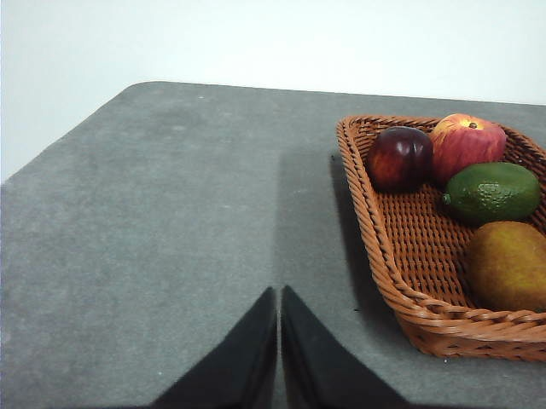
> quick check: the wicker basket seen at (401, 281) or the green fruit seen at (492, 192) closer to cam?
That would be the wicker basket.
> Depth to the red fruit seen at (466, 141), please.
Depth: 36 centimetres.
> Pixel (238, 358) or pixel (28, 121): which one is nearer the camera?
Pixel (238, 358), it seems.
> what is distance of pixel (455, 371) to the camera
The camera is 23 centimetres from pixel (455, 371).
